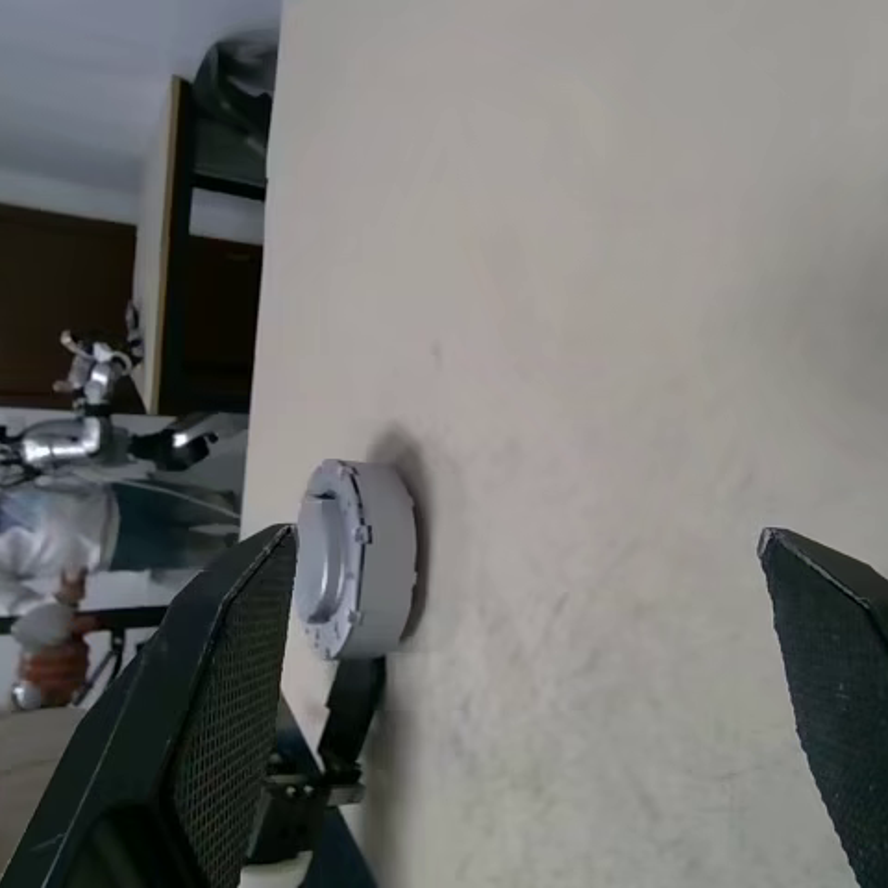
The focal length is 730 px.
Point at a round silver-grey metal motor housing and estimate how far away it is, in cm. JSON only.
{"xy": [357, 537], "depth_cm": 30.2}
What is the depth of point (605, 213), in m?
0.204
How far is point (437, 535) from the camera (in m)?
0.293
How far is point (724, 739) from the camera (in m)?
0.159
